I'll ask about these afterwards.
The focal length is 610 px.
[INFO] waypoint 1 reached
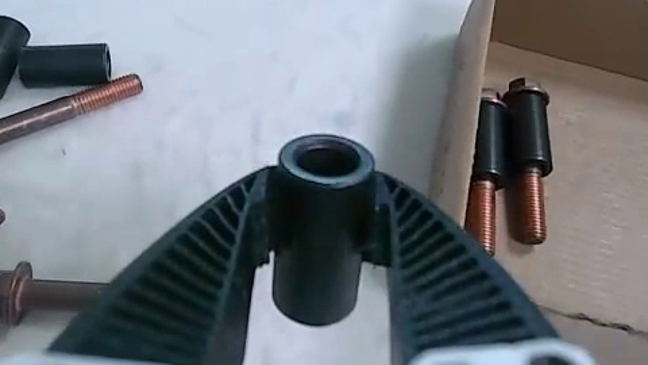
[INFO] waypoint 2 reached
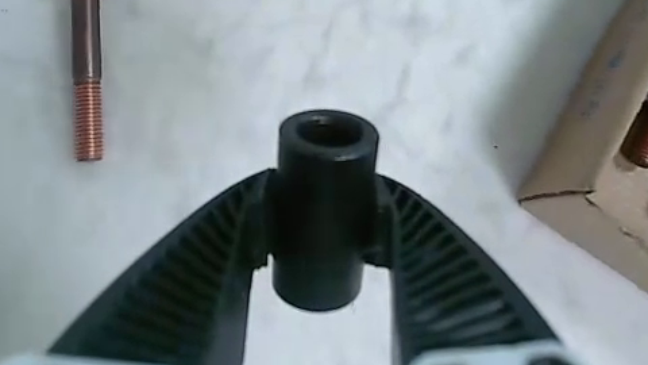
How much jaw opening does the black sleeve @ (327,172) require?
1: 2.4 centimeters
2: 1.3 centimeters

1

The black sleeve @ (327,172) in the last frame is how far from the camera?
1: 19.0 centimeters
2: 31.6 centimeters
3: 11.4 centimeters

3

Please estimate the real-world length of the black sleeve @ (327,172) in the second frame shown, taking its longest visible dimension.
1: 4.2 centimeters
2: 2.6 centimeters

1

